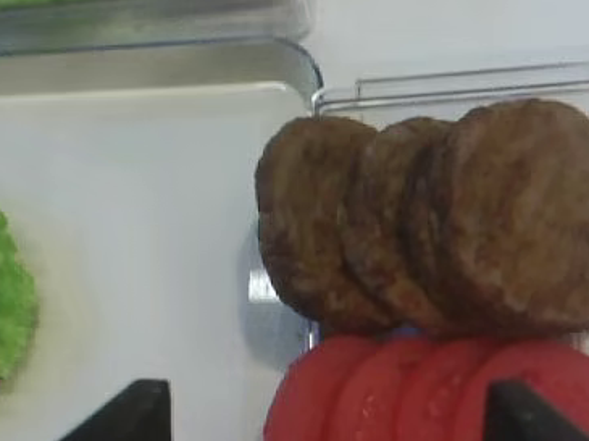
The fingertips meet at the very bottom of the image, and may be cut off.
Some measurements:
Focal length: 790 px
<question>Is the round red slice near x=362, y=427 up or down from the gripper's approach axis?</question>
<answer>down</answer>
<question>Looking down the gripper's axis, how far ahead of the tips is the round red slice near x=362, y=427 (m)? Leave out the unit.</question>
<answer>0.137</answer>
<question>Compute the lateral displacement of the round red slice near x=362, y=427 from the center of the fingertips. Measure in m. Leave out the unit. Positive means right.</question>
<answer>0.013</answer>
